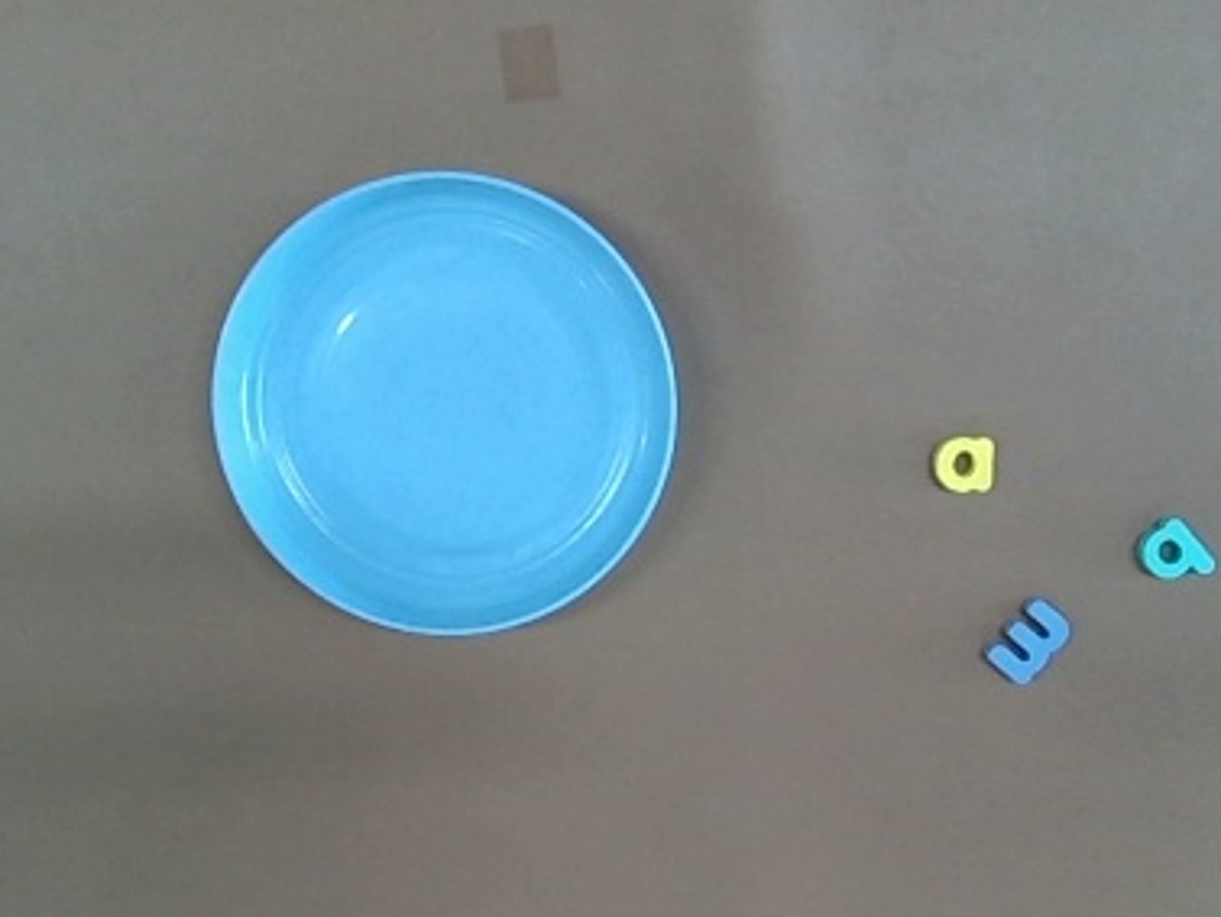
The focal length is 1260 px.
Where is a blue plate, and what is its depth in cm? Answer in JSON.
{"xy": [445, 396], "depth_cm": 55.4}
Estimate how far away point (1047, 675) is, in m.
0.58
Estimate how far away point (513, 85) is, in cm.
53.7
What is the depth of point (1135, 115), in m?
0.54
